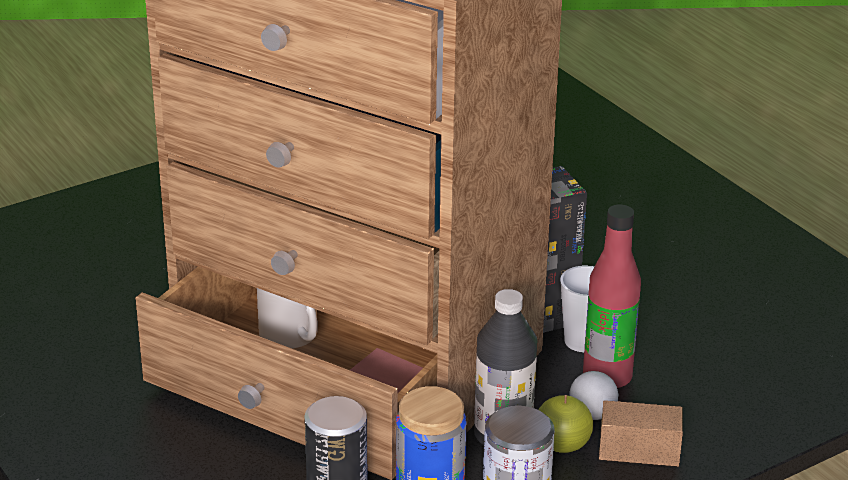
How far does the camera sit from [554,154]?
2597mm

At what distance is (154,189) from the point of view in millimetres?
2504

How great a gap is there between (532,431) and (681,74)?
2457 mm

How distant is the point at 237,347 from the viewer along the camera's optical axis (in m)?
1.996

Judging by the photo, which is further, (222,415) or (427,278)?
(222,415)

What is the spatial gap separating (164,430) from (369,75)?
20.57 inches

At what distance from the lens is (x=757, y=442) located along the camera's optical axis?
205.2 cm

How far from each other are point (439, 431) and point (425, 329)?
125 millimetres

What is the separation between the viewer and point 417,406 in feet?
6.183

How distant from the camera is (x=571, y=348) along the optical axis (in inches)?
86.54

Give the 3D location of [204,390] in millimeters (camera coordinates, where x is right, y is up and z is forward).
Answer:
(-253, -174, 2062)

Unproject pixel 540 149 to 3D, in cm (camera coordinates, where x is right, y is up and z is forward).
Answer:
(13.1, 10.2, 200.8)

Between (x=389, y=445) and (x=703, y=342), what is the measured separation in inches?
18.91

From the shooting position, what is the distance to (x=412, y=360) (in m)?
2.148

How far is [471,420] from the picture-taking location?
206.3 cm

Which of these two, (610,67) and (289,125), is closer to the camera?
(289,125)

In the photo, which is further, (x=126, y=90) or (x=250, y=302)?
(x=126, y=90)
